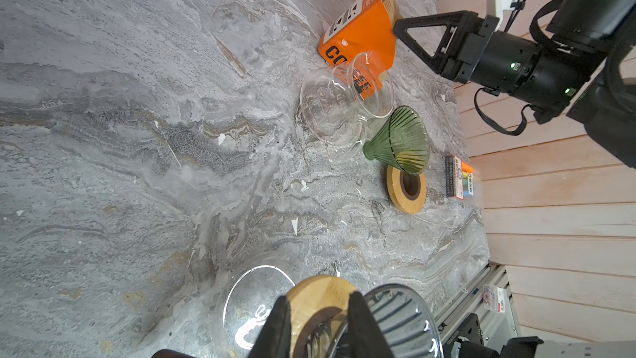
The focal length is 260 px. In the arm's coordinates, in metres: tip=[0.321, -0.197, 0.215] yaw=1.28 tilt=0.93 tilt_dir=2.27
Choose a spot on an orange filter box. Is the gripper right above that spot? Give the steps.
Orange filter box: at (358, 32)
Spot straight below the gripper: (190, 263)
Gap right in the image ≈ 0.160 m
Gap up in the image ≈ 0.271 m
Image right, in the arm's axes = (cos(yaw), sin(yaw)) = (cos(1.28), sin(1.28)) = (0.287, 0.958)
Image up, in the arm's axes = (-sin(yaw), cos(yaw)) = (-0.958, 0.287)
Move = gap right × image right + gap up × image up = 0.160 × (0.287, 0.958) + 0.271 × (-0.958, 0.287) = (-0.214, 0.231) m
Target = tip + move = (0.321, -0.197) + (-0.214, 0.231) = (0.107, 0.034) m
Length of the move = √((-0.214)² + 0.231²) = 0.315 m
Lined up (within 0.02 m)? 0.315 ≥ 0.02, so no
